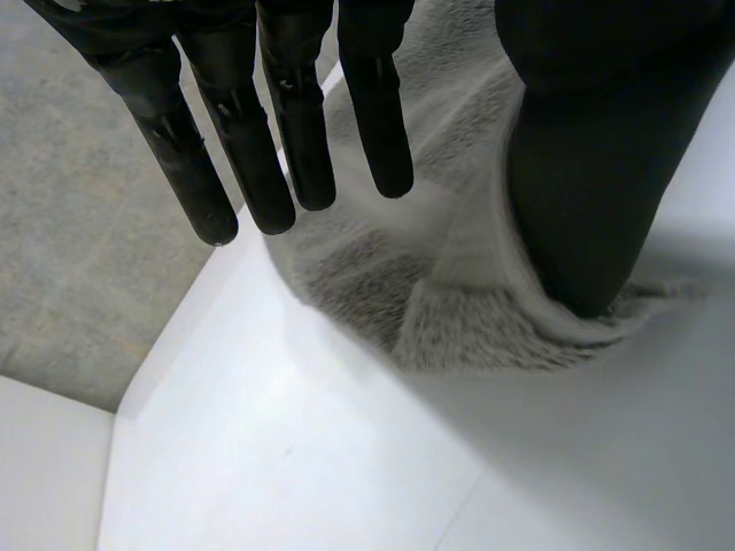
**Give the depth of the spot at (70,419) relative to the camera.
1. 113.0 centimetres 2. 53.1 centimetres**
2

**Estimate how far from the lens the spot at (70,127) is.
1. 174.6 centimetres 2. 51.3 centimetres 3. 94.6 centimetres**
2

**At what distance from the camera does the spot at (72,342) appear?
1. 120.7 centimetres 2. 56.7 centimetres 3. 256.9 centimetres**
2

